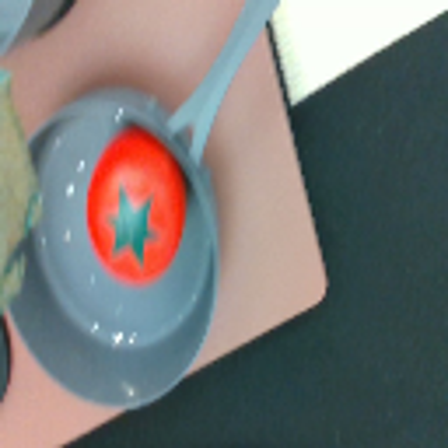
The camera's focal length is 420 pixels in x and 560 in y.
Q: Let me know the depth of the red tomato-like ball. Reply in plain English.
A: In camera coordinates, the red tomato-like ball has a depth of 24.7 centimetres.
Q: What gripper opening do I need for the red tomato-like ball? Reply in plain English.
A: Side to side, the width of the red tomato-like ball is about 5.7 centimetres.
